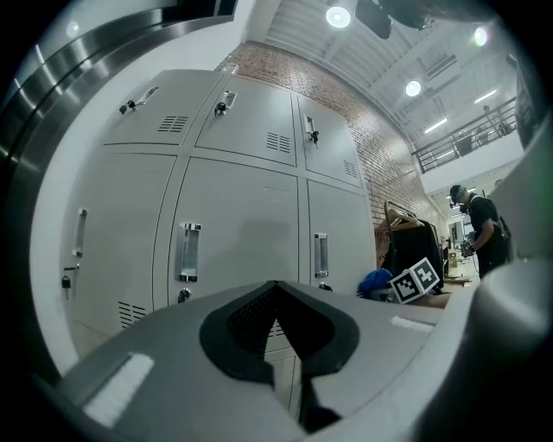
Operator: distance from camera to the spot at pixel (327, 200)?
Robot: Approximately 35.1 centimetres
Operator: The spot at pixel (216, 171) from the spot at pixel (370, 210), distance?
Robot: Approximately 51.4 centimetres
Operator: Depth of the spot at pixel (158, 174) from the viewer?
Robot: Approximately 21.1 centimetres
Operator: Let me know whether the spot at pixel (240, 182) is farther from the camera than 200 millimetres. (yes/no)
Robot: Yes
